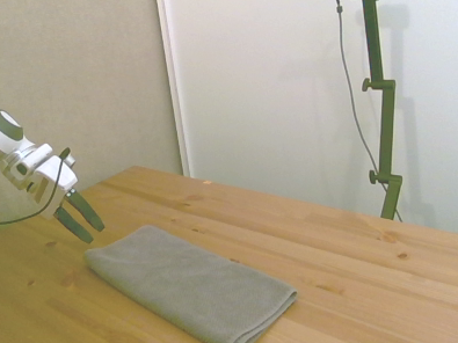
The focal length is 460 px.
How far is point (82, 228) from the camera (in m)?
0.979
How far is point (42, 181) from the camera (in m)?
0.911
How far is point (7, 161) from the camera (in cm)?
91.0
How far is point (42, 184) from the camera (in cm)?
92.0
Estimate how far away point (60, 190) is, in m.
0.880
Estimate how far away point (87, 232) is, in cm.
98.0
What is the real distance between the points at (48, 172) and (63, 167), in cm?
2.9
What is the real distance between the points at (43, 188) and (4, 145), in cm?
12.7
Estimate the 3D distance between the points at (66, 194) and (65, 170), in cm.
4.9
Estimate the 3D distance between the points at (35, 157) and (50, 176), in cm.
5.2
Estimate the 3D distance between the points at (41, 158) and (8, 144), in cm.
6.6
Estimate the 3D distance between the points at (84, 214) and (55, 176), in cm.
9.8
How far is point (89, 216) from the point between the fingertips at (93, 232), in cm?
5.8
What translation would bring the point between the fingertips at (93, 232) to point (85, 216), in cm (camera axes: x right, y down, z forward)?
-0.5, -4.3, -4.5
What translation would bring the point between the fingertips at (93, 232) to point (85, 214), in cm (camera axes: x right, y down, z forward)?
-0.5, -4.5, -4.4
